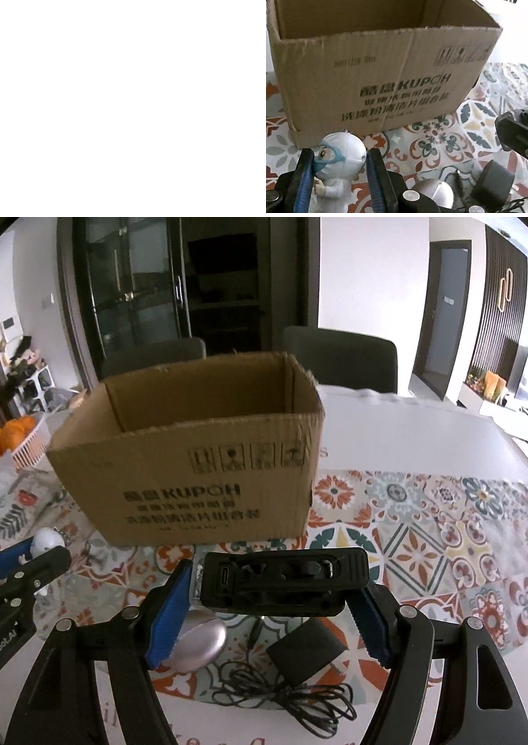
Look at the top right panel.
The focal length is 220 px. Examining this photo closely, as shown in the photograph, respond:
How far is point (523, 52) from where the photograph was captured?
1.793 feet

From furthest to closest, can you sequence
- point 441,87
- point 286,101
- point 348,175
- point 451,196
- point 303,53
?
point 441,87
point 451,196
point 286,101
point 303,53
point 348,175

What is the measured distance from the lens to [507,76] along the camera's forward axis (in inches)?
17.22

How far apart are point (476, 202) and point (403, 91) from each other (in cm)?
16.4

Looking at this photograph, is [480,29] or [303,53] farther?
[480,29]

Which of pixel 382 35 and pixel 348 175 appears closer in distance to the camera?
pixel 348 175

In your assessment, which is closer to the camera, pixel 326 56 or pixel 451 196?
pixel 326 56

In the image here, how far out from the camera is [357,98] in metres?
0.20

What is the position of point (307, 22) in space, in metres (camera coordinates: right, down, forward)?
(-0.114, -0.112, 0.257)

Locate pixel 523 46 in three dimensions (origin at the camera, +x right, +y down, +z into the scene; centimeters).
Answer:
(39.8, -17.1, 57.7)

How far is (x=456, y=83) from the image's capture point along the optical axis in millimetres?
255

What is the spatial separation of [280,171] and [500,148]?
303mm

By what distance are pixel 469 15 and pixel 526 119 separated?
0.541ft

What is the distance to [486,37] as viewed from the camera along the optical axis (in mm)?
209

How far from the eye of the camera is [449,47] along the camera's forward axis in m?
0.19

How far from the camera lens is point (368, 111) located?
0.725ft

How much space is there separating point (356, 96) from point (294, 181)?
4.76 inches

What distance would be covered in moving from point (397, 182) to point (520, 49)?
62.2cm

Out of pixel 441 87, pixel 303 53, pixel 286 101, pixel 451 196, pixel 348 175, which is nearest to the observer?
pixel 348 175

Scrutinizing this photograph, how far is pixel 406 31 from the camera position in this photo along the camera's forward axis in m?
0.16

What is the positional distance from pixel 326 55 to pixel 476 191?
218mm

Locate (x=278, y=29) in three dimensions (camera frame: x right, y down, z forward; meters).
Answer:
(-0.148, -0.100, 0.241)

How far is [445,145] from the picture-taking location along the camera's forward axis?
28.8 cm
